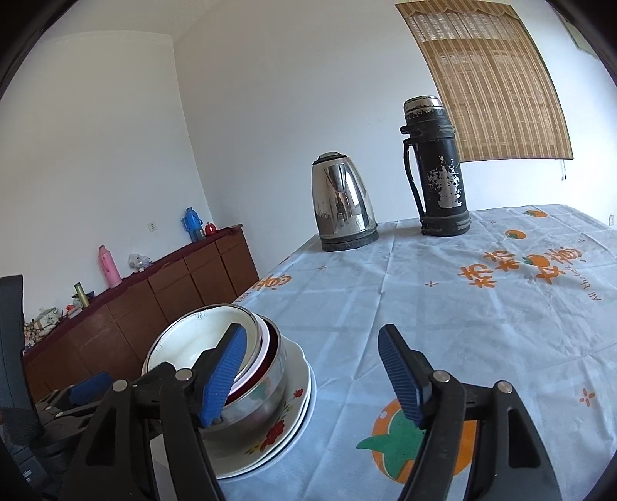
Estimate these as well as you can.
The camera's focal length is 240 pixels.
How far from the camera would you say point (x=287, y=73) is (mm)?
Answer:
That's 1568 mm.
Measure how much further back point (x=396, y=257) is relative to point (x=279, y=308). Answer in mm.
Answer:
67 mm more distance.
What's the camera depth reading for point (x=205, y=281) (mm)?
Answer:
I'd say 2011 mm.
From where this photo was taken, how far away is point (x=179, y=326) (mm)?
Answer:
It's 192 mm away.
